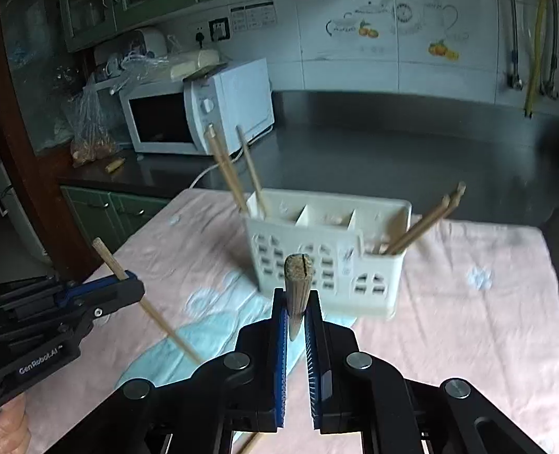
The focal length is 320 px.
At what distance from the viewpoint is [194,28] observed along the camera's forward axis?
106.8 cm

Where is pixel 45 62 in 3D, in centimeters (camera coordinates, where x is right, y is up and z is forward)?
(-104.5, 71.5, 100.1)

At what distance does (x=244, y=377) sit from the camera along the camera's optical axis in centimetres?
7.6

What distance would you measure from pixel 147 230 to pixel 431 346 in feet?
1.861

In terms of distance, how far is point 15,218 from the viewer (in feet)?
5.547

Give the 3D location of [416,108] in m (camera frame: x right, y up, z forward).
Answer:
(0.443, 0.386, 0.929)

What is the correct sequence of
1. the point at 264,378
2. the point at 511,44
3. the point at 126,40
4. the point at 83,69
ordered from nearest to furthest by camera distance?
1. the point at 264,378
2. the point at 511,44
3. the point at 126,40
4. the point at 83,69

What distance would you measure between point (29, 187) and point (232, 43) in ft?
3.273

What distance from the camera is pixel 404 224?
345mm

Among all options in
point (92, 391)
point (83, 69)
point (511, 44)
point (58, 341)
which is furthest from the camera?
point (83, 69)

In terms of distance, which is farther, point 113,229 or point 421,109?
point 113,229

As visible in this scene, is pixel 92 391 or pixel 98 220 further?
pixel 98 220

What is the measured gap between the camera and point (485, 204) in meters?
0.589

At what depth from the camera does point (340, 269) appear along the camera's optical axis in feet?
1.200

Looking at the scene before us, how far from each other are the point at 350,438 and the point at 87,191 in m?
1.152

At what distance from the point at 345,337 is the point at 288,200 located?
32.7 cm

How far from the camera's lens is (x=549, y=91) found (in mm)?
664

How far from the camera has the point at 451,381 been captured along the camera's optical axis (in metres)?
0.066

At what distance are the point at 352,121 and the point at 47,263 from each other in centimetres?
188.4

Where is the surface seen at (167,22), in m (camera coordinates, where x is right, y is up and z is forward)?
(-0.463, 0.825, 1.060)

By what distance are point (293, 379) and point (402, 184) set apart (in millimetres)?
516

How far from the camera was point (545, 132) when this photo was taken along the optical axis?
2.459 feet

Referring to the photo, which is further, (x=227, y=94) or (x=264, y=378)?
(x=227, y=94)
